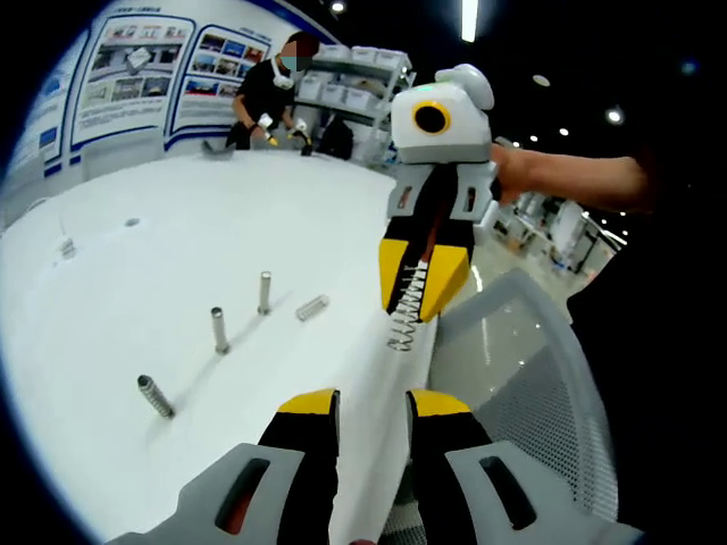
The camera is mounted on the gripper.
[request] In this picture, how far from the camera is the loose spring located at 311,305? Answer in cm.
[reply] 30.4 centimetres
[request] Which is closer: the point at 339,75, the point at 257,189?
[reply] The point at 257,189
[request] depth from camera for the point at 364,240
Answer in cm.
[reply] 55.6 centimetres
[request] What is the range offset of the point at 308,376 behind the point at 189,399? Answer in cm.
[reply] 7.6 centimetres
